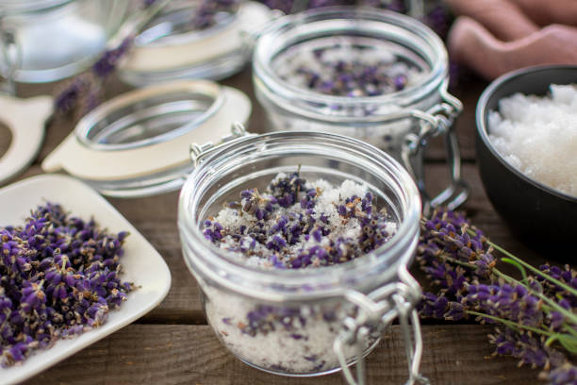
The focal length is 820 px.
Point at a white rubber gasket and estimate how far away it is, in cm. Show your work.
Location: (153, 152)
Edges: (45, 171), (249, 99)
Size in pixels = √((249 - 45)² + (171 - 99)²) = 216 px
True size ≈ 9.8 cm
Distance = focal length × true size / size in pixels = 820 × 9.8 / 216 = 37.2 cm
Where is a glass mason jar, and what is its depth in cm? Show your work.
Location: (364, 112)
Edges: (262, 33), (456, 141)
Size in pixels = √((456 - 262)² + (141 - 33)²) = 222 px
True size ≈ 10.1 cm
Distance = focal length × true size / size in pixels = 820 × 10.1 / 222 = 37.3 cm
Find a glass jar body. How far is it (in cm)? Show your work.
Location: (294, 296)
Edges: (264, 370), (322, 134)
Size in pixels = √((322 - 264)² + (370 - 134)²) = 243 px
True size ≈ 8.7 cm
Distance = focal length × true size / size in pixels = 820 × 8.7 / 243 = 29.4 cm
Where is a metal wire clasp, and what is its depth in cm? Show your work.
Location: (452, 149)
Edges: (438, 205), (441, 91)
Size in pixels = √((441 - 438)² + (205 - 91)²) = 114 px
True size ≈ 5.1 cm
Distance = focal length × true size / size in pixels = 820 × 5.1 / 114 = 36.7 cm
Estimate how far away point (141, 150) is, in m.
0.372
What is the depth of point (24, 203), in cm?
36.9
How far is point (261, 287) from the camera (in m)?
0.278
